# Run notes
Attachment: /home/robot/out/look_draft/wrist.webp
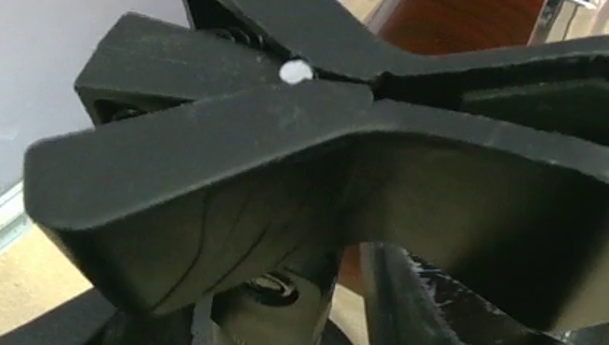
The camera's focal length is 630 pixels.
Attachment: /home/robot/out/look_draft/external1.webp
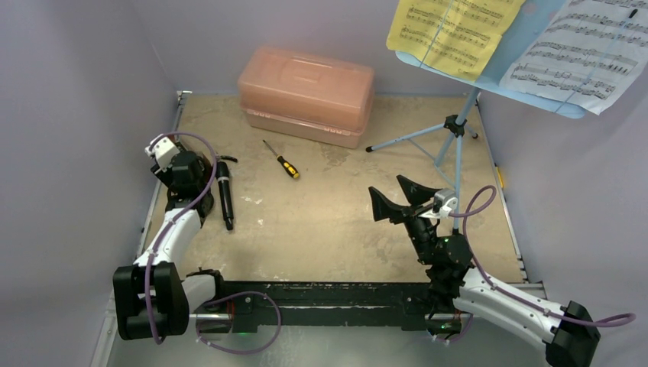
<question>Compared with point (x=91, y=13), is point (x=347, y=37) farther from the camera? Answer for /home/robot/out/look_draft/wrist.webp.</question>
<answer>No.</answer>
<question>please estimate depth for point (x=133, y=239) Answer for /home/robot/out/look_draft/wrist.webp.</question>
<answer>About 6.8 cm.</answer>
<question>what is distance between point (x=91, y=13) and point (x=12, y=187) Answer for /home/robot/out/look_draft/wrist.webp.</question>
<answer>About 10.8 cm.</answer>
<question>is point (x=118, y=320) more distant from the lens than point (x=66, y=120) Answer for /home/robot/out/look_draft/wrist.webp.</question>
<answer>No.</answer>
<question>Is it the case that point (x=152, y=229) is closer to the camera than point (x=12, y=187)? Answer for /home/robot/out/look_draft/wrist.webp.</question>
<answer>Yes.</answer>
